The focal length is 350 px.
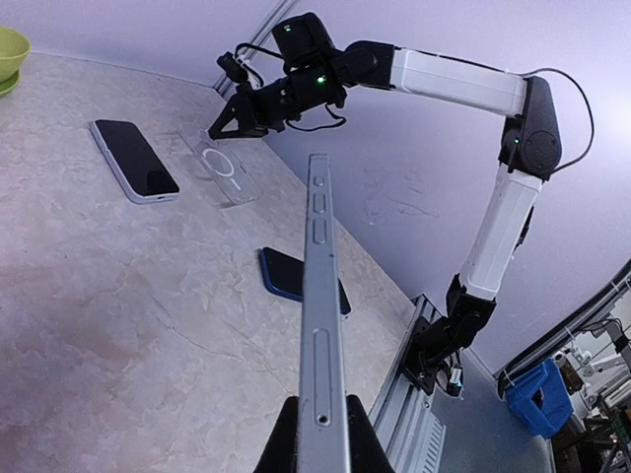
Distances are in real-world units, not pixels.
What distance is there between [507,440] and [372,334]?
1.260ft

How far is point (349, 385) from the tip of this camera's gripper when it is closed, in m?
0.312

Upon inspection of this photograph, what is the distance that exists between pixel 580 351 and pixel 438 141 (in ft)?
3.061

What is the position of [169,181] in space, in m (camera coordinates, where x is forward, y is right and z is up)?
(0.396, -0.180, 0.067)

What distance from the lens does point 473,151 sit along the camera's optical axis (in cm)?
65.9

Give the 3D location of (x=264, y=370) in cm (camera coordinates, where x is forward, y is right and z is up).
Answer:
(31.6, -5.0, -12.8)

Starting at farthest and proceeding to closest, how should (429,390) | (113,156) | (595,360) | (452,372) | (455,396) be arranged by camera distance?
1. (595,360)
2. (452,372)
3. (455,396)
4. (429,390)
5. (113,156)

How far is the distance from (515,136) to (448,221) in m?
0.341

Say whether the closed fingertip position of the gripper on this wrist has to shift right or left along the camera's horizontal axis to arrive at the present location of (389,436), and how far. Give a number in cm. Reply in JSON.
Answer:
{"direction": "right", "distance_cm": 8.4}

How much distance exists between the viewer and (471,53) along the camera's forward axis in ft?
2.022

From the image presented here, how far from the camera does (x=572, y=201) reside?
585 mm

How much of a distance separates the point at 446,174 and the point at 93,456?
0.728 m

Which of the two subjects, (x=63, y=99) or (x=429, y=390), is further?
(x=429, y=390)

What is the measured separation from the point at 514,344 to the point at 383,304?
37.2 cm

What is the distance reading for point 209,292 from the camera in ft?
1.114

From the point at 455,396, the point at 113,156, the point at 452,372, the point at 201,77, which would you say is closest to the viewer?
the point at 113,156

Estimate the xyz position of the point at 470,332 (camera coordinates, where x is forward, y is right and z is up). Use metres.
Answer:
(0.484, 0.235, -0.146)

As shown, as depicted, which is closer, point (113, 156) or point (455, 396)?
point (113, 156)

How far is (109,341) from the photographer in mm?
225

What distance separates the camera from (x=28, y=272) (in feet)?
0.672

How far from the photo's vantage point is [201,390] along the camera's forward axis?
0.831 ft

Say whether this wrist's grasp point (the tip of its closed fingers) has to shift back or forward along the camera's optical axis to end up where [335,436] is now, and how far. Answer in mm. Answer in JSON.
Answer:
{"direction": "back", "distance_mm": 28}

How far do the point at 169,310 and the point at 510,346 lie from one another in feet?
2.379

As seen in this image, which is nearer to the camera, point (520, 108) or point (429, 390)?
point (520, 108)

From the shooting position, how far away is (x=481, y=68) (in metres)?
0.370

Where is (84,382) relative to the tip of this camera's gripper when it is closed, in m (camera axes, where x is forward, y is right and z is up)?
(0.094, -0.161, -0.050)

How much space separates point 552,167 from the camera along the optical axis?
364mm
